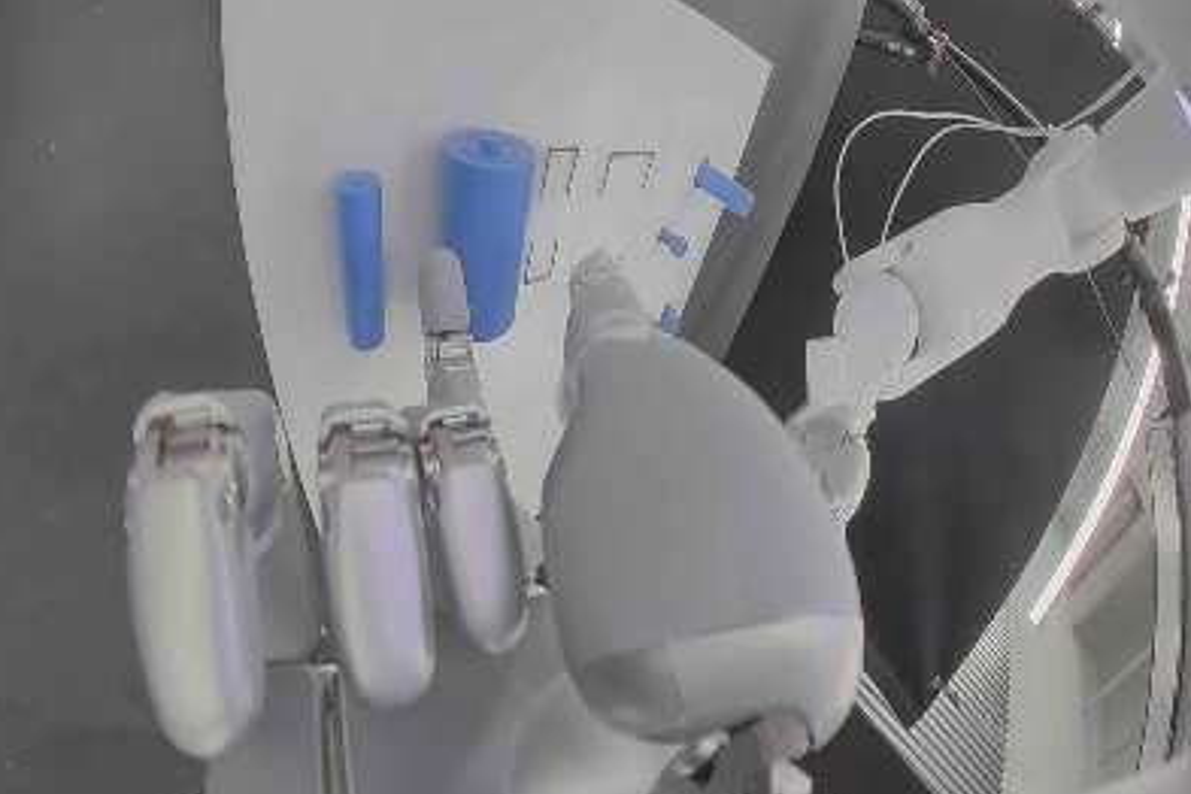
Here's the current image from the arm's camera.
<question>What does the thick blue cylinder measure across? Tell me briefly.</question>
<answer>It measures about 28 mm.</answer>
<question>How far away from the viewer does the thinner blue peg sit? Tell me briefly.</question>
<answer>I'd say 120 mm.</answer>
